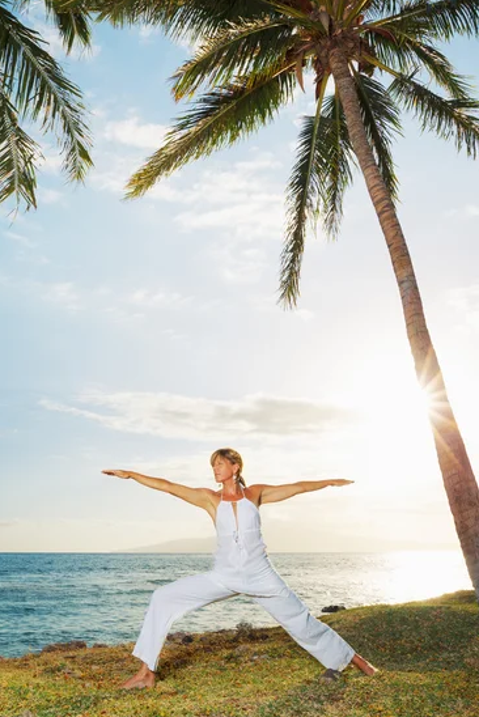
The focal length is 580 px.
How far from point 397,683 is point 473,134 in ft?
37.0

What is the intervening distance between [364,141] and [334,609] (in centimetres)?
1460

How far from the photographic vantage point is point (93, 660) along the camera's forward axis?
8.13 metres

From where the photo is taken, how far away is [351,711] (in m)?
4.86

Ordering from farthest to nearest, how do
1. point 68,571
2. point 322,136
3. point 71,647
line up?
point 68,571 > point 322,136 > point 71,647

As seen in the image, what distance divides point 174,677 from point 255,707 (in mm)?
1756

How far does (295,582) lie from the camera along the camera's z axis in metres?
44.2

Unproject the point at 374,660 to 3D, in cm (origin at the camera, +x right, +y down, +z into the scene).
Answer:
(161, 358, 696)

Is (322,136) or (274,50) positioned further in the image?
(322,136)

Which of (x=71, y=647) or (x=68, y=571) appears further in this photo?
(x=68, y=571)

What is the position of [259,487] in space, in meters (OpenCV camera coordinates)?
(0.21, 1.32, 5.99)

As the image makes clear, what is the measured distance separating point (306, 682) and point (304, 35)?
11.4 m

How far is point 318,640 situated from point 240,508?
1458 mm

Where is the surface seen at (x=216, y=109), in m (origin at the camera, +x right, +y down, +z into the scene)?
(-0.49, -5.32, 12.43)

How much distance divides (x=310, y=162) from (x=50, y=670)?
11.5 metres

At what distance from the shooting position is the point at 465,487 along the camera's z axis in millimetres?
9014

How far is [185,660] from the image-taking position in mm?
7474

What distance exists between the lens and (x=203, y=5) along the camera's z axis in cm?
1115

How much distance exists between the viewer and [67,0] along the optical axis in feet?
33.0

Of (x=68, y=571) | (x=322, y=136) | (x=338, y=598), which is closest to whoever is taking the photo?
(x=322, y=136)

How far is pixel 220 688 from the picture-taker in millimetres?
5756

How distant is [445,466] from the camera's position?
30.1 ft

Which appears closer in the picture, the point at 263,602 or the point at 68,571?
the point at 263,602
